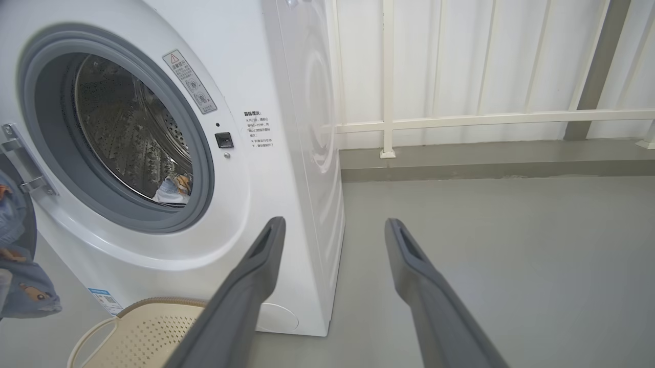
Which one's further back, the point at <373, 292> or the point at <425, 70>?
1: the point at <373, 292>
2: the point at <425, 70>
2
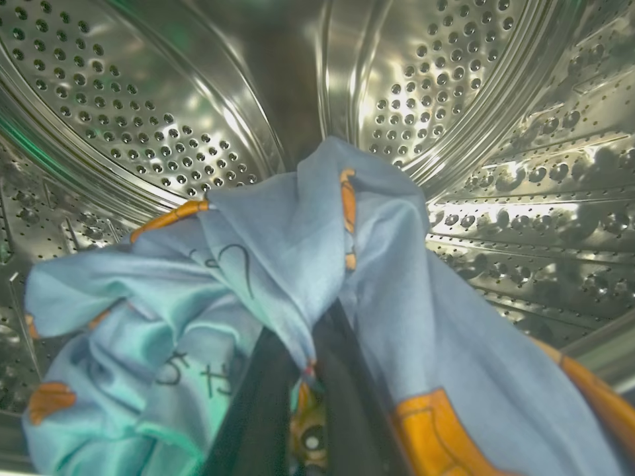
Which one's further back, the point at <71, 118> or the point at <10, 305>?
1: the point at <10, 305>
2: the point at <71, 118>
2
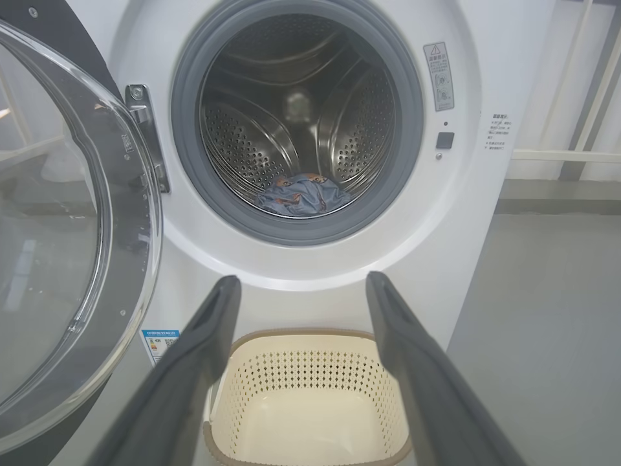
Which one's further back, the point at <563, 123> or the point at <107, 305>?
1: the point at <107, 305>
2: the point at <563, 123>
2
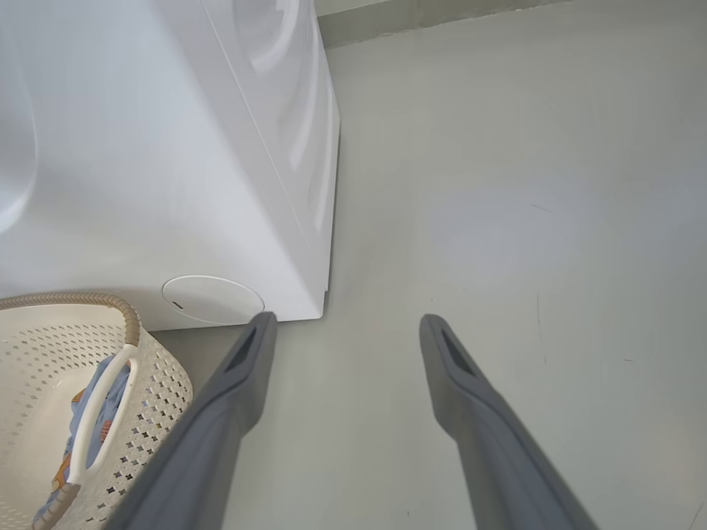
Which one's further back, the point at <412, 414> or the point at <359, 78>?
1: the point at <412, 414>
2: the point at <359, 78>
2
